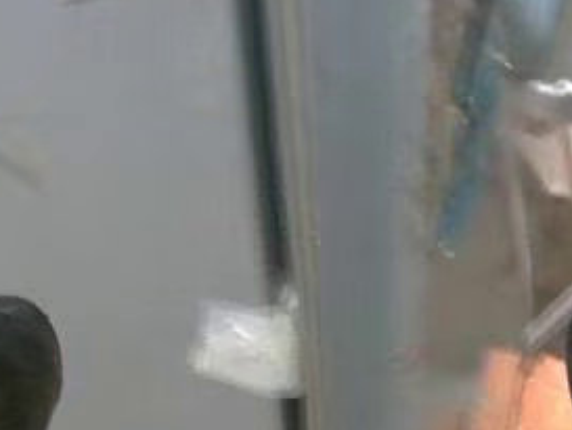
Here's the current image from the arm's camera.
What's the z-distance of pixel [78, 13] from the camera?
201 millimetres
Which has the lower depth value, pixel [76, 141] or pixel [145, 3]?
pixel [145, 3]
Out of pixel [271, 271] and pixel [386, 156], which is closer in?
pixel [386, 156]
Pixel [296, 242] — depth?
218 millimetres
Where along the depth axis is pixel [371, 187], counting from the camera?
201 millimetres
